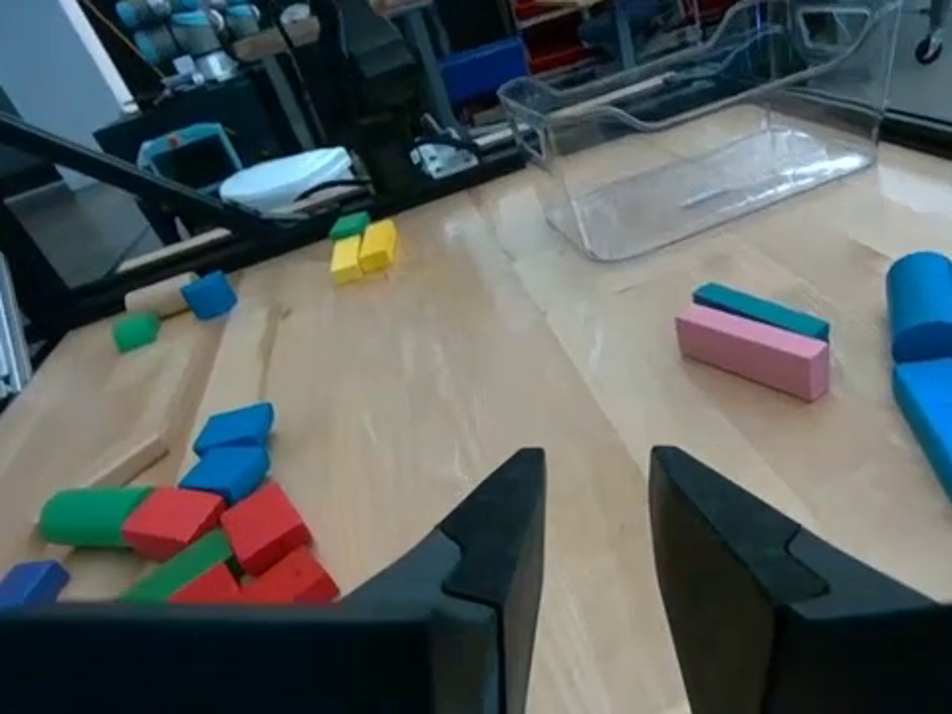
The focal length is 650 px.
### Which direction, right or left from the camera's perspective, does the pink bar @ (762, 354) travel if someone pushes it directly away from the blue cylinder @ (931, 328)?
left

### When passing the blue cylinder @ (931, 328) over to the pink bar @ (762, 354), does the object travel leftward in the photo?
yes

### Suppose you list the objects from nearest to farthest relative to the camera. Is the teal bar @ (722, 298) listed earlier than the yellow block @ (379, 235)?
yes

### After rotating the frame by 180°, which direction from the yellow block @ (379, 235), right or left, would you look to find the teal bar @ (722, 298)?
left

